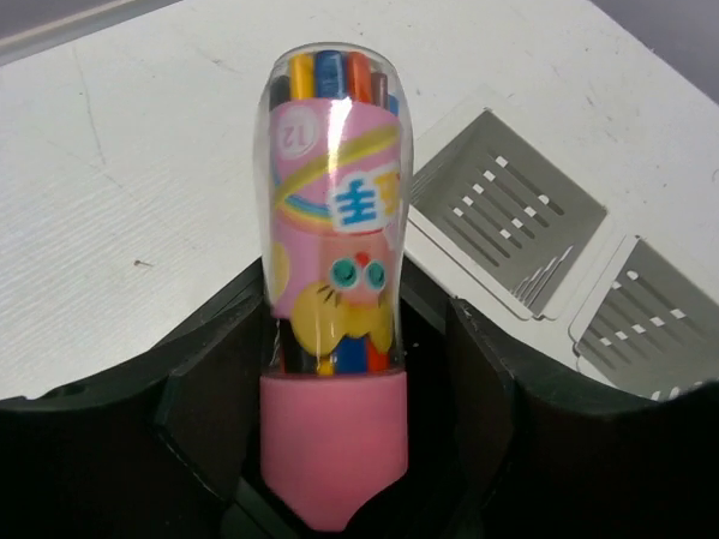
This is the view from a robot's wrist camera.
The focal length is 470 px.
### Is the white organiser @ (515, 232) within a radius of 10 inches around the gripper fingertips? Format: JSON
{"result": true}

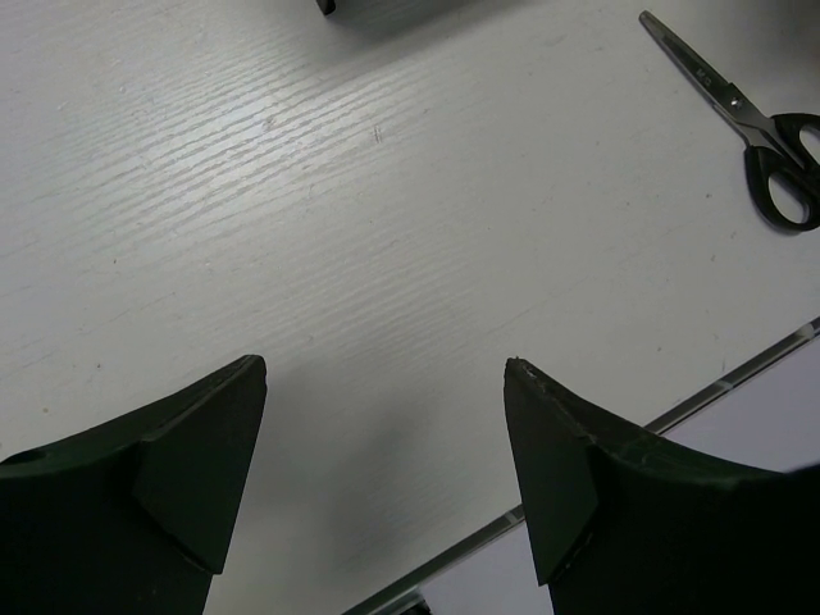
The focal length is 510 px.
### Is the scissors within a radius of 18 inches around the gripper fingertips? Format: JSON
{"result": true}

